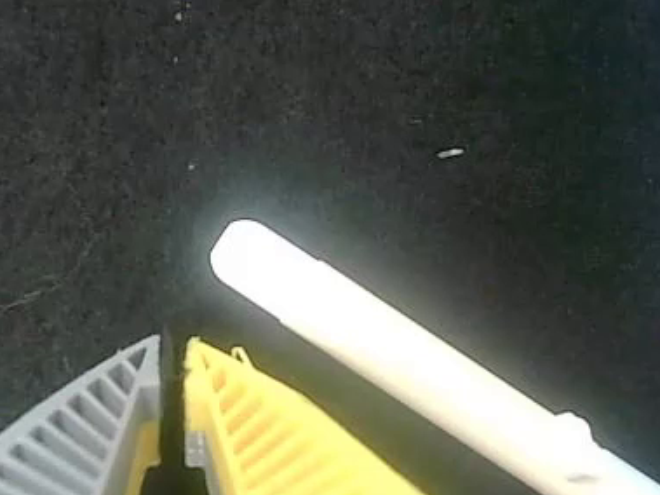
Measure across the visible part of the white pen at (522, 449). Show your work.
Actual size ≈ 1.2 cm
Edges: (508, 471), (548, 410)
Size in the image = √((548 - 508)² + (471 - 410)²) = 73 px
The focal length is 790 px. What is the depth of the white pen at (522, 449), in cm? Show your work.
Depth = focal length × actual size / size in the image = 790 × 1.2 / 73 = 13.0 cm
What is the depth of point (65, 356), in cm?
13.7
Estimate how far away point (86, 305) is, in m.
0.14
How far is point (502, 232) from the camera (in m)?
0.14
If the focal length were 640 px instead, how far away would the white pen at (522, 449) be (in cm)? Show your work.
Depth = focal length × actual size / size in the image = 640 × 1.2 / 73 = 10.5 cm
